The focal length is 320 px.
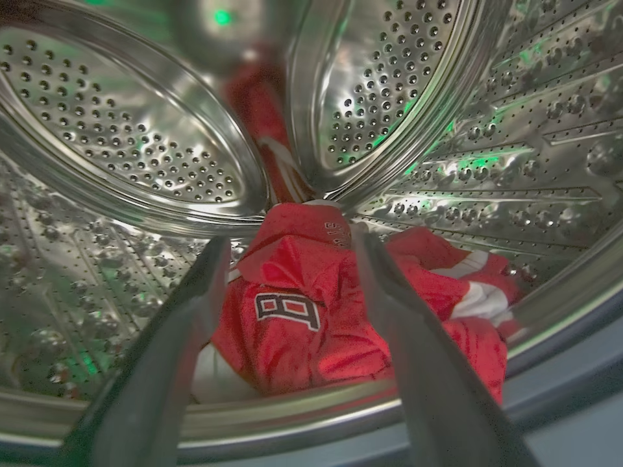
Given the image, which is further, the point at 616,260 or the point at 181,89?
the point at 181,89

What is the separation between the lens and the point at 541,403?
14.5 centimetres

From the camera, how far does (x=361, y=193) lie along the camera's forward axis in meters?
0.44

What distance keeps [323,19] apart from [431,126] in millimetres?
182

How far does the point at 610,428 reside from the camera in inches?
4.83

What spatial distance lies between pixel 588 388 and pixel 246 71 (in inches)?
14.69

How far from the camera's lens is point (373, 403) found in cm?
18.9

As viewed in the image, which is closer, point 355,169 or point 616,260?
point 616,260

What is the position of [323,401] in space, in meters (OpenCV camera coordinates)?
(0.007, 0.102, 0.195)

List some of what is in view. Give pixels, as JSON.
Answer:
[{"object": "shiny drum", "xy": [113, 130]}, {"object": "clothes", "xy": [302, 324]}]

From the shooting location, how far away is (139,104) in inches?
13.85

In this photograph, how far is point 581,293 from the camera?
151mm

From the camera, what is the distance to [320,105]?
15.19 inches

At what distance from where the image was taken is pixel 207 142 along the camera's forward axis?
0.40 meters

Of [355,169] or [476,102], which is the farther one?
[355,169]

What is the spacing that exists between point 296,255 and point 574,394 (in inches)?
7.50

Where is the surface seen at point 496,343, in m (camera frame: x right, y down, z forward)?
(0.095, 0.057, 0.168)

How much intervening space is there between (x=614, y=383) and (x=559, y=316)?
34mm
